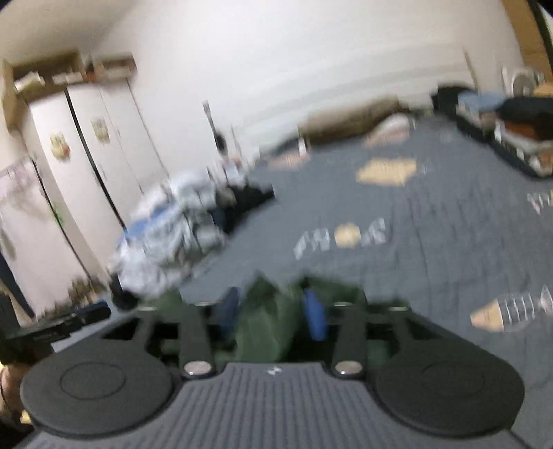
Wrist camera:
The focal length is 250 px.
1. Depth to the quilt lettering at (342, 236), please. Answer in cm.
54.0 centimetres.
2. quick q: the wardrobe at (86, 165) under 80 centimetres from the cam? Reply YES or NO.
NO.
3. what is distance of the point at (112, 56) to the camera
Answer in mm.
1877 millimetres.
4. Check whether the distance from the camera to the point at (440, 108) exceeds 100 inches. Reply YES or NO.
NO.
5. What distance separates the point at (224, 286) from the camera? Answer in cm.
53.5 centimetres.
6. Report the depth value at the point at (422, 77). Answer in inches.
48.1 inches.
